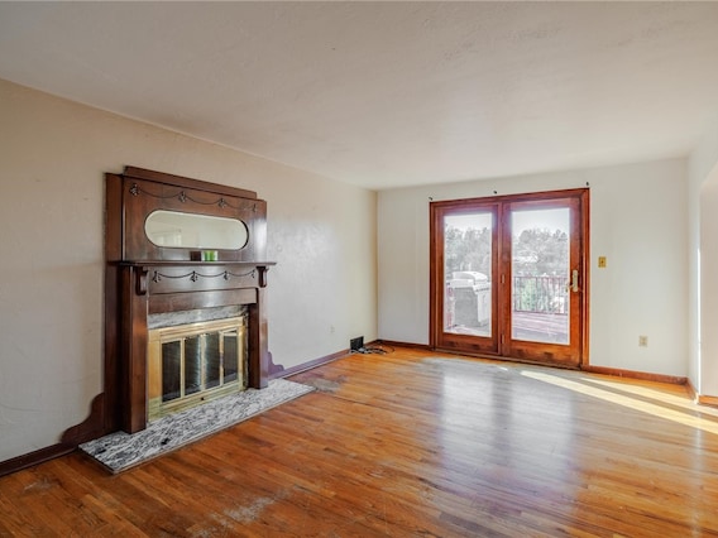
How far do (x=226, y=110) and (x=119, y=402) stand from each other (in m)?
2.34

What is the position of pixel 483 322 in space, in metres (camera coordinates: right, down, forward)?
(1.74, 0.75, 5.38)

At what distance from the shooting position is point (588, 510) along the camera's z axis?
2.01 meters

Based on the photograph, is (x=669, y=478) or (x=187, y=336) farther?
(x=187, y=336)

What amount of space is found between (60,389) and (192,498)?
4.23ft

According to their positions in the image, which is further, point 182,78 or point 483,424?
point 483,424

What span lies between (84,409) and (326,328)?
2828 millimetres

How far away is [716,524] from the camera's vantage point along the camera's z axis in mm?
1907

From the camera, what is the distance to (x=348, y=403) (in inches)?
140

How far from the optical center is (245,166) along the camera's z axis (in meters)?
3.93

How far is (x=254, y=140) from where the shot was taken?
3547mm

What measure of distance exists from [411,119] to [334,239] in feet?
8.04

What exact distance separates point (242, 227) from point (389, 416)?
2299 millimetres

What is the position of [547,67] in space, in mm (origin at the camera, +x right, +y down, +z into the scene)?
(1091, -1165, 2225)

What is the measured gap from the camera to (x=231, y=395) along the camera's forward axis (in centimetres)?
368

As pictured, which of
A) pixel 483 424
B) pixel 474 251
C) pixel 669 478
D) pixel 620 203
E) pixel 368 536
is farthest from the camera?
pixel 474 251

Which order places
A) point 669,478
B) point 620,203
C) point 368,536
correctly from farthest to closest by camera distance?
point 620,203 → point 669,478 → point 368,536

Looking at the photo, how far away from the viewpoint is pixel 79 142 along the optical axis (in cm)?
268

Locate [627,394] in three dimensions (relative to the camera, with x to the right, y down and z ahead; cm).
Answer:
(265, 124, 381)

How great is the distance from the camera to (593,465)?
2.47 meters

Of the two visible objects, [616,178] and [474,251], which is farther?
[474,251]

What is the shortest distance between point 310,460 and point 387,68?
2.51 meters

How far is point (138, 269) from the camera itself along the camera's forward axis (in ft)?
9.39
